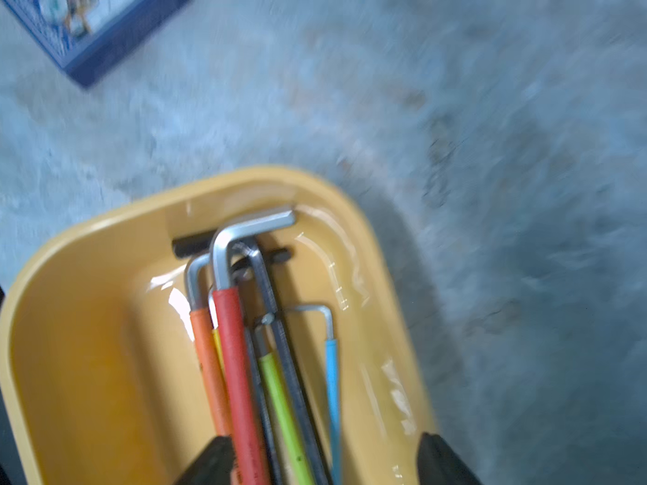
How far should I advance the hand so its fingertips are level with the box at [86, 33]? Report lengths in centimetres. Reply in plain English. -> 16.0 centimetres from the fingertips.
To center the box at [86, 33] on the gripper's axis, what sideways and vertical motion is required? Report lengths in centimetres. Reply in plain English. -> Go 13.9 centimetres left and 12.5 centimetres up.
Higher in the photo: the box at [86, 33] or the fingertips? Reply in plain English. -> In the photo, the box at [86, 33] appears higher than the fingertips.
